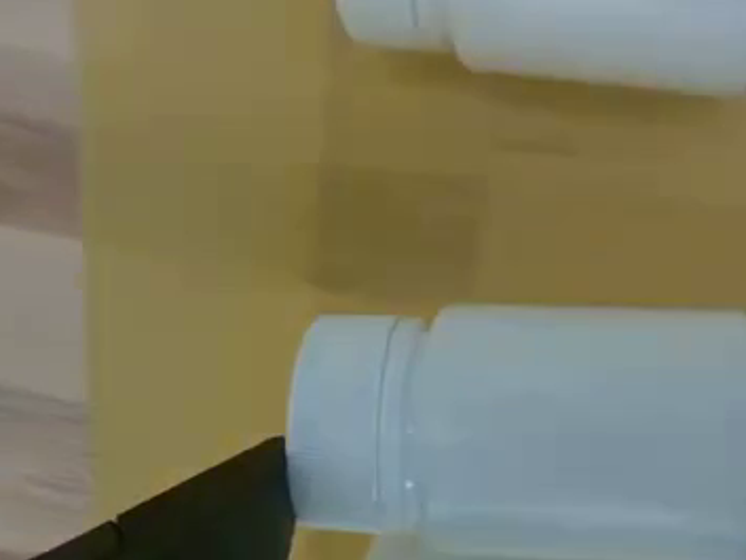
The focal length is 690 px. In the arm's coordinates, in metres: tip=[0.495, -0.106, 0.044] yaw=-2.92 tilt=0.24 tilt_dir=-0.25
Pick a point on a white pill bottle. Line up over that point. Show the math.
White pill bottle: pixel (535, 434)
Spot straight below the gripper: (523, 460)
Error right in the image ≈ 0.003 m
Error up in the image ≈ 0.011 m
Image right, in the arm's axes = (cos(yaw), sin(yaw)) = (cos(-2.92), sin(-2.92)) = (-0.976, -0.220)
Image up, in the arm's axes = (-sin(yaw), cos(yaw)) = (0.220, -0.976)
Move = error right × image right + error up × image up = 0.003 × (-0.976, -0.220) + 0.011 × (0.220, -0.976) = (-0.001, -0.011) m
New position = tip + move = (0.495, -0.106) + (-0.001, -0.011) = (0.494, -0.117) m
Length of the move = √((-0.001)² + (-0.011)²) = 0.011 m
Lined up before the move (within 0.02 m)? 0.011 < 0.02, so yes
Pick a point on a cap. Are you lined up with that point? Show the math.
Cap: pixel (392, 26)
Spot straight below the gripper: (523, 460)
Error right in the image ≈ -0.026 m
Error up in the image ≈ 0.068 m
Image right, in the arm's axes = (cos(yaw), sin(yaw)) = (cos(-2.92), sin(-2.92)) = (-0.976, -0.220)
Image up, in the arm's axes = (-sin(yaw), cos(yaw)) = (0.220, -0.976)
Move = error right × image right + error up × image up = -0.026 × (-0.976, -0.220) + 0.068 × (0.220, -0.976) = (0.040, -0.061) m
New position = tip + move = (0.495, -0.106) + (0.040, -0.061) = (0.535, -0.167) m
Length of the move = √(0.040² + (-0.061)²) = 0.073 m
Lined up (within 0.02 m)? 0.073 ≥ 0.02, so no
